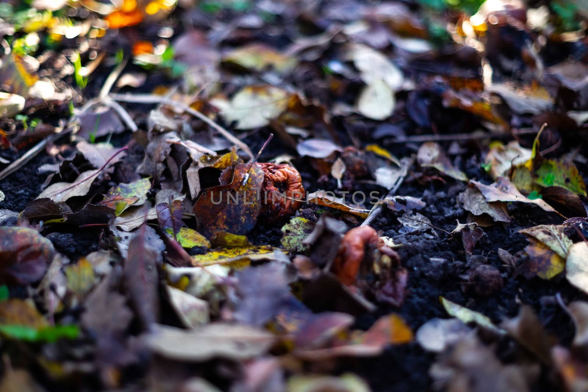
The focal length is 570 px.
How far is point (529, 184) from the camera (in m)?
0.432
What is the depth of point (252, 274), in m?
0.303
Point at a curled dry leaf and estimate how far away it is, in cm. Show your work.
Pixel: (143, 279)
Opposite edges: (139, 230), (147, 329)
Span in the image = √((147 − 139)² + (329 − 230)²) = 99 px
Actual span ≈ 5.2 cm
Depth = focal length × actual span ÷ span in the image = 570 × 5.2 ÷ 99 = 29.9 cm
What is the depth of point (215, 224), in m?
0.377
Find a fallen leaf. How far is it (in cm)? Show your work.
Pixel: (210, 342)
Opposite edges: (147, 342), (274, 341)
Span in the image = √((274 − 147)² + (342 − 341)²) = 127 px
Actual span ≈ 5.9 cm
Depth = focal length × actual span ÷ span in the image = 570 × 5.9 ÷ 127 = 26.5 cm
